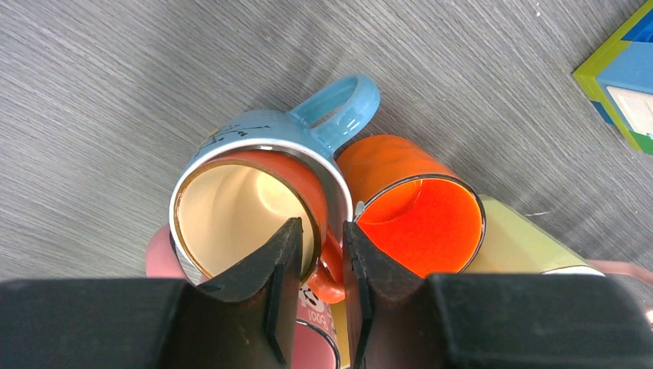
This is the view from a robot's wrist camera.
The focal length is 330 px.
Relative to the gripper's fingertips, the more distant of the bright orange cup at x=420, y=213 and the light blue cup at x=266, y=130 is the bright orange cup.
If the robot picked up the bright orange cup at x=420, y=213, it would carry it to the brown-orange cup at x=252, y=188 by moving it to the left in the frame.
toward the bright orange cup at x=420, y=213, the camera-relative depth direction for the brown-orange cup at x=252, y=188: farther
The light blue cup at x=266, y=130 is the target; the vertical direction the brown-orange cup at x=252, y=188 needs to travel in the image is up.
